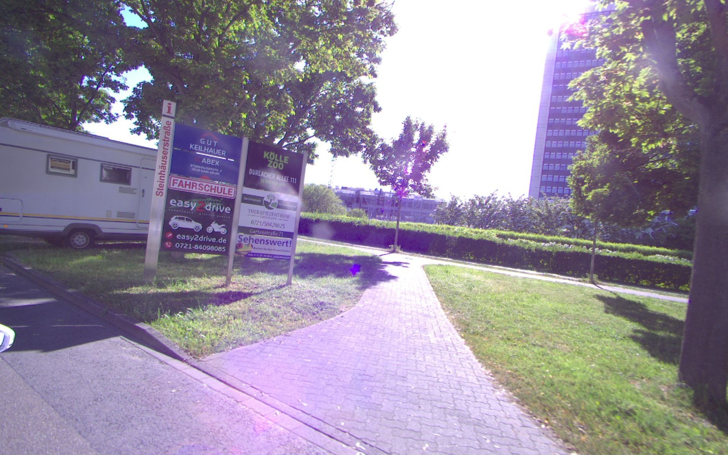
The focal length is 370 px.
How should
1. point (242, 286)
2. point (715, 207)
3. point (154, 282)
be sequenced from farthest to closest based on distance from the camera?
point (242, 286), point (154, 282), point (715, 207)

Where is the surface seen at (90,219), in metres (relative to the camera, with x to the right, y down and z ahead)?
(-7.20, -0.46, 9.77)

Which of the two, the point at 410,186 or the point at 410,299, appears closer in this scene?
the point at 410,299

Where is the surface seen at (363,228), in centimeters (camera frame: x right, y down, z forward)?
(-14, -64, 2665)

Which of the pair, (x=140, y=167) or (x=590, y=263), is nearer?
(x=140, y=167)

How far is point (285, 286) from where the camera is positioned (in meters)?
8.18

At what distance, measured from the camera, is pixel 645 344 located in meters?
6.59

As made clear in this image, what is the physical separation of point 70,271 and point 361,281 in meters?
6.44

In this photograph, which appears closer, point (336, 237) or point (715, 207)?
point (715, 207)

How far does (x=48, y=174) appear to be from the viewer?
866 cm

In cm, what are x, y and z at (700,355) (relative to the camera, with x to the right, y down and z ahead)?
(353, 119, 395)

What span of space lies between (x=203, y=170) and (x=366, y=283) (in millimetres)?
4892

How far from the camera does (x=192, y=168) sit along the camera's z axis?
273 inches

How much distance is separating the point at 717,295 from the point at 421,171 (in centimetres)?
1745

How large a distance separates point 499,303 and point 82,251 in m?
10.7

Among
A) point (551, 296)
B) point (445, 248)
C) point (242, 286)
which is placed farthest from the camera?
point (445, 248)

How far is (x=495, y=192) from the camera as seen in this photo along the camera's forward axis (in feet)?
135

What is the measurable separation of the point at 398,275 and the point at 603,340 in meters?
6.64

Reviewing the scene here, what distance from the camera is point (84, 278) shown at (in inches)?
275

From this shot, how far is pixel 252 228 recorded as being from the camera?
25.0 ft

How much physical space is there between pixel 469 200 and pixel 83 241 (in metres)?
36.5

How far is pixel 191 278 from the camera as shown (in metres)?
7.99

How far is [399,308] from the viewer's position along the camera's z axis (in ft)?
24.4
